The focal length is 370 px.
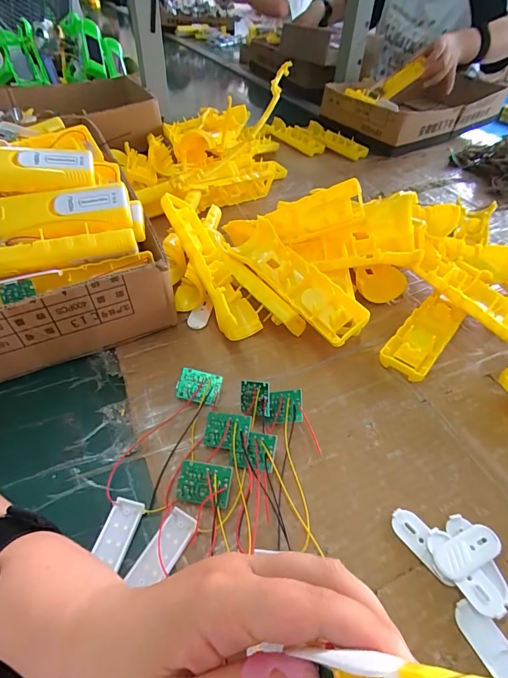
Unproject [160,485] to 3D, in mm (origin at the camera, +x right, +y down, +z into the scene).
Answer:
(-66, 105, 266)

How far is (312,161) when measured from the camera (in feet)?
2.371

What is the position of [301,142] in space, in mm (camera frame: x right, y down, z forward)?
(93, -387, 734)

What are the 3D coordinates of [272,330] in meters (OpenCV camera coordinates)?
(0.019, -0.009, 0.375)

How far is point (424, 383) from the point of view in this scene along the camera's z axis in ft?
1.089

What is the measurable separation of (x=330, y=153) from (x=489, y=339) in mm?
515

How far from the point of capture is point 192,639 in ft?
0.420

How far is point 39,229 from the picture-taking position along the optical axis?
11.84 inches

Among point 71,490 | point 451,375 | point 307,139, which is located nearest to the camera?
point 71,490

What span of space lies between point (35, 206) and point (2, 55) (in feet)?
2.016

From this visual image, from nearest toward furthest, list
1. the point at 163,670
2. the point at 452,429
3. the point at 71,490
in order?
the point at 163,670 → the point at 71,490 → the point at 452,429

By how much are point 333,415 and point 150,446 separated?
0.148m

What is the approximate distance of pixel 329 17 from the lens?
3.689ft

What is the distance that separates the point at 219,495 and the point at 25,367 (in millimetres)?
204

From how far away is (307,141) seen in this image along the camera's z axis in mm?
734

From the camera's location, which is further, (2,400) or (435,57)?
(435,57)

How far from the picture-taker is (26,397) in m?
0.320

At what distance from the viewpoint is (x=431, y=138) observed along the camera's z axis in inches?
30.36

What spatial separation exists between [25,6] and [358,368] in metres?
1.185

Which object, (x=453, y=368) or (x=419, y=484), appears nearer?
(x=419, y=484)

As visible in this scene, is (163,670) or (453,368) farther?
(453,368)

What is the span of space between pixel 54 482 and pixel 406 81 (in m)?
0.964

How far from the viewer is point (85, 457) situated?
0.282 meters
